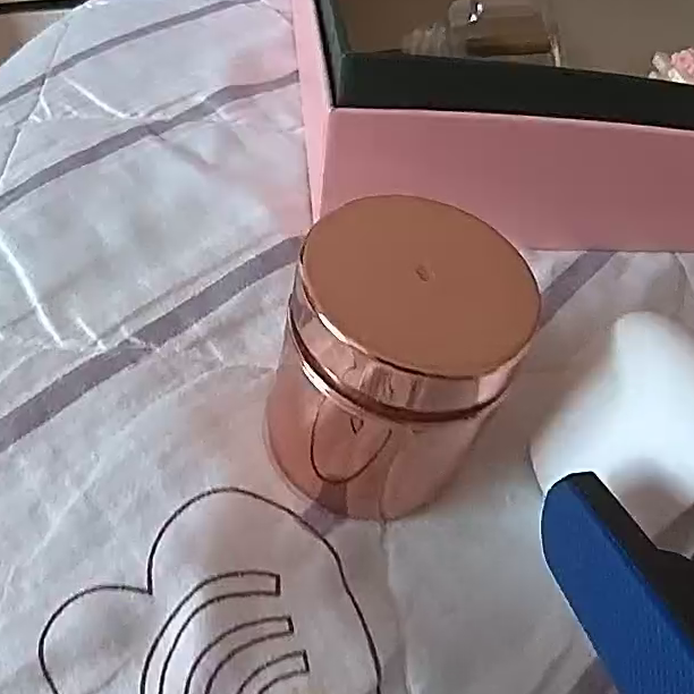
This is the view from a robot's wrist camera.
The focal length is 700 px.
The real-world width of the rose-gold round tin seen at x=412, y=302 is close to 0.039 meters.
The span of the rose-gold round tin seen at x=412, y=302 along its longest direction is 0.064 meters.
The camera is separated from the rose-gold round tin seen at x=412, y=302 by 0.116 meters.
